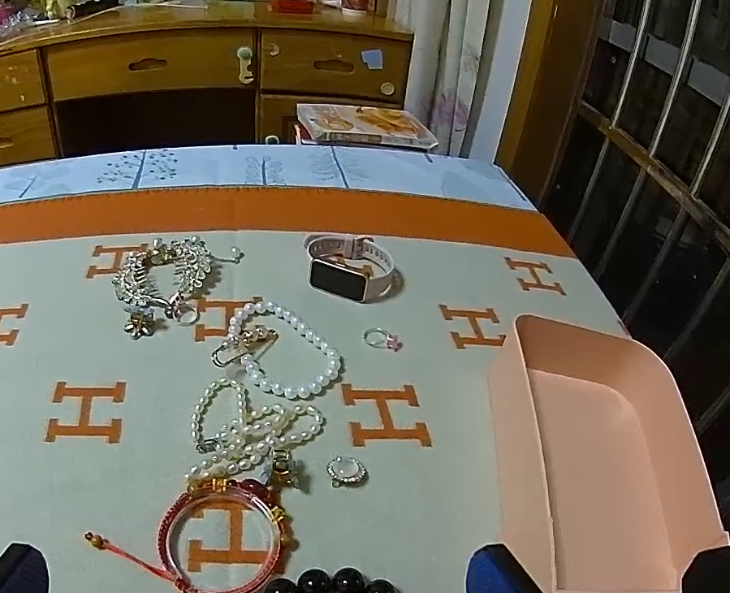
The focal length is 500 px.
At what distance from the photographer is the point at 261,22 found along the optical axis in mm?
992

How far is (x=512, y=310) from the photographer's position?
38.6cm

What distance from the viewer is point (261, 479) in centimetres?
23.6

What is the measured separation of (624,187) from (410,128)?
422 mm

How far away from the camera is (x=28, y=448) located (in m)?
0.221

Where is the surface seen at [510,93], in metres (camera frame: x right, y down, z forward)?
(0.326, -0.442, 0.988)

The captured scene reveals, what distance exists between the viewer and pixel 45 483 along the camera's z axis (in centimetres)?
20.8

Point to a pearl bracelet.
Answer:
(293, 352)

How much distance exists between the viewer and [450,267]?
1.357 ft

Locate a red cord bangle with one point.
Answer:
[231,548]

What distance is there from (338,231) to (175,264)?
5.48 inches

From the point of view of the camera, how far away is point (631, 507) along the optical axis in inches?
10.41

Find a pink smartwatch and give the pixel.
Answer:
(350,265)

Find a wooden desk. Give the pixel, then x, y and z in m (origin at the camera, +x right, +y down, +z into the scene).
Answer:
(174, 69), at (-0.397, -0.545, 1.014)

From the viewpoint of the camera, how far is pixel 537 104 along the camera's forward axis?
0.906m

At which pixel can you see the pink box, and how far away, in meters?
(605,458), 0.289 meters

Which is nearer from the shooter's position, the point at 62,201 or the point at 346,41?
the point at 62,201

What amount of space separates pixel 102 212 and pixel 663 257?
0.760 metres

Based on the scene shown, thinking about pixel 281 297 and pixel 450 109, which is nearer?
pixel 281 297

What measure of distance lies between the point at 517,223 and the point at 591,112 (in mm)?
537

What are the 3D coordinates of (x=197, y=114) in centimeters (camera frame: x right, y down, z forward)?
(-39.1, -47.8, 116.3)

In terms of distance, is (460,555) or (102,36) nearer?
(460,555)
